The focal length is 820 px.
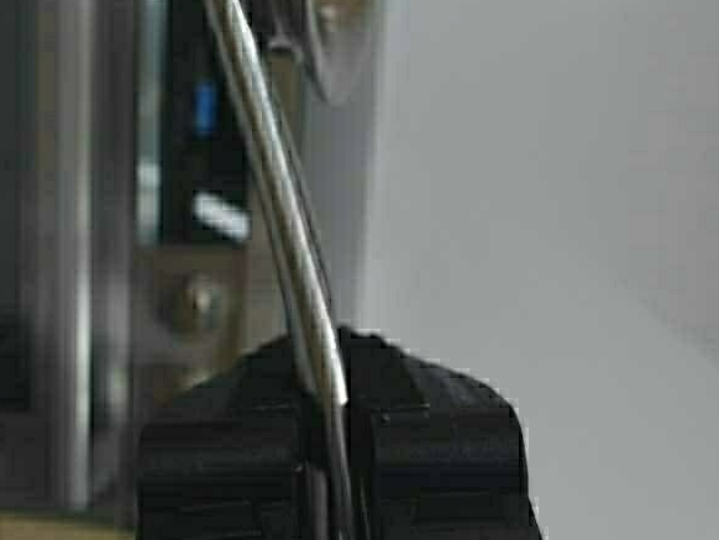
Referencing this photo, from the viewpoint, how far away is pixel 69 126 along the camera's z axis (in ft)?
2.38

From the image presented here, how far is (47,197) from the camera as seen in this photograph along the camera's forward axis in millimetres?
739

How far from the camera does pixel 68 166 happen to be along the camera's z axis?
2.407ft

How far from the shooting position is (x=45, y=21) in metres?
0.71

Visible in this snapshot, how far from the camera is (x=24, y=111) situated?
2.409 ft

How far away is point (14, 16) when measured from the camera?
71.4 centimetres

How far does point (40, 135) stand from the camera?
0.74 metres

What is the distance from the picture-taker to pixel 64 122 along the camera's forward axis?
72.9 cm
